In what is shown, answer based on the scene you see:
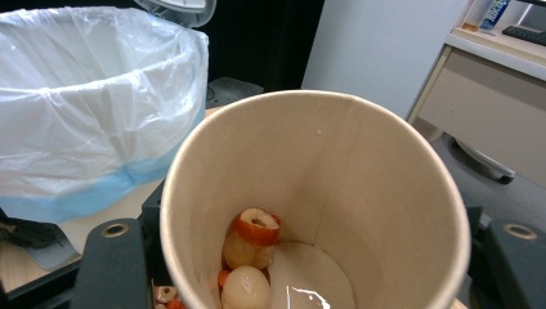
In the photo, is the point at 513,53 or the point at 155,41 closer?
the point at 155,41

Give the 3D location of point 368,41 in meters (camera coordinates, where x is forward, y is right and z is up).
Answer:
(1.462, 0.508, 0.591)

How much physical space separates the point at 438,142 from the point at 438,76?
28.79 inches

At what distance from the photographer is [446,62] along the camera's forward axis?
48.24 inches

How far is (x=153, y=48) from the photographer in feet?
1.077

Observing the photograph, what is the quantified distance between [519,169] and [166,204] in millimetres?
1476

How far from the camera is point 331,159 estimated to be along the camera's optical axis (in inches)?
4.67

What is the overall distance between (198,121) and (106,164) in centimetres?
9.4

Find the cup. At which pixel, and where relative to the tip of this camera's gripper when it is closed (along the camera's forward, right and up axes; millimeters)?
[361,169], offset (-5, 25, 1)

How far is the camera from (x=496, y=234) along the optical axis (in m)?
0.062

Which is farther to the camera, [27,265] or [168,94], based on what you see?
[27,265]

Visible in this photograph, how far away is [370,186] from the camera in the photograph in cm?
10.5

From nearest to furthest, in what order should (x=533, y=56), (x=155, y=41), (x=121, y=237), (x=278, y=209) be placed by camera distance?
(x=121, y=237), (x=278, y=209), (x=155, y=41), (x=533, y=56)

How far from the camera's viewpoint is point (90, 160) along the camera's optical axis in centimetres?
23.3

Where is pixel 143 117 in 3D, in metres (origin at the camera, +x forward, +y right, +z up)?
(0.239, -0.110, 0.031)

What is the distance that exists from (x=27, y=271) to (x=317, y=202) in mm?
377

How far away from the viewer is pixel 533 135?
1.056 metres

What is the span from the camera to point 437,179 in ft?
0.244
